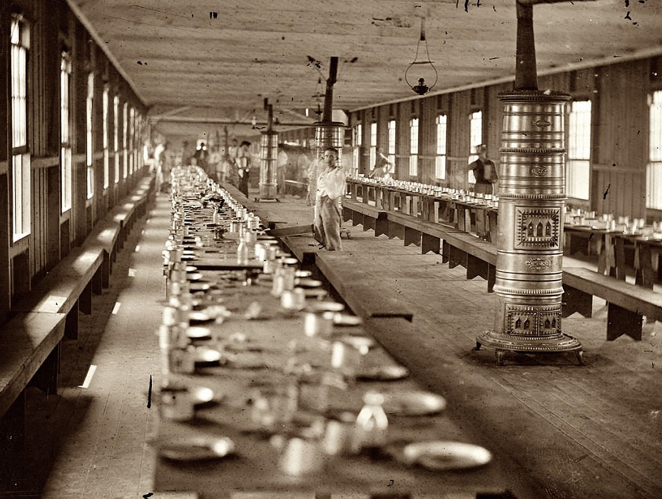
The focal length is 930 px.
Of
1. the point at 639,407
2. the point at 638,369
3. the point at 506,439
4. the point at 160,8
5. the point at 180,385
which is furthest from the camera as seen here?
the point at 160,8

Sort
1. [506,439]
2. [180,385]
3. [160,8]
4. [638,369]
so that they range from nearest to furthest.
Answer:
1. [180,385]
2. [506,439]
3. [638,369]
4. [160,8]

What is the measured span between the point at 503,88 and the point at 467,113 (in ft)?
2.84

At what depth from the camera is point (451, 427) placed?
195 inches

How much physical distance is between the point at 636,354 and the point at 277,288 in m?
3.86

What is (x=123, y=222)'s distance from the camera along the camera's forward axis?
14464 millimetres

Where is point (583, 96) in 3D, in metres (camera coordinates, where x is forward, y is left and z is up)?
(14.00, -3.73, 2.25)

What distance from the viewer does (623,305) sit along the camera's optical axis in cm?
767

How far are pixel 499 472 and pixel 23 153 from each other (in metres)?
4.58

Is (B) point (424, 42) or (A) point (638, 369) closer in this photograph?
(A) point (638, 369)

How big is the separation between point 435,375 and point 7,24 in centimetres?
391

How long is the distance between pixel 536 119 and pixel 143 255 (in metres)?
8.55

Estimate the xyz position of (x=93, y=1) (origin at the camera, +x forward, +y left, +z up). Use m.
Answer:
(10.04, 2.55, 2.67)

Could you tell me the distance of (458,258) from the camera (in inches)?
544

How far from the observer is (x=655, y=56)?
1227 cm

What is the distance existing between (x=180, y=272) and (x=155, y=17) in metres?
5.86

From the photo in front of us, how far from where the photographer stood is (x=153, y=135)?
43947mm

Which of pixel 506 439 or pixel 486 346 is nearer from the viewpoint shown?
pixel 506 439

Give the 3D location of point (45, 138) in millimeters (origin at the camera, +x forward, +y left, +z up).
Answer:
(8325, 2565, 999)

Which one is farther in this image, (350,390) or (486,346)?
(486,346)

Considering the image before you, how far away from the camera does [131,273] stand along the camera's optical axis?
13719 millimetres

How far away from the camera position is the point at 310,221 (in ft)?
52.1

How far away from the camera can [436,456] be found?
437 centimetres
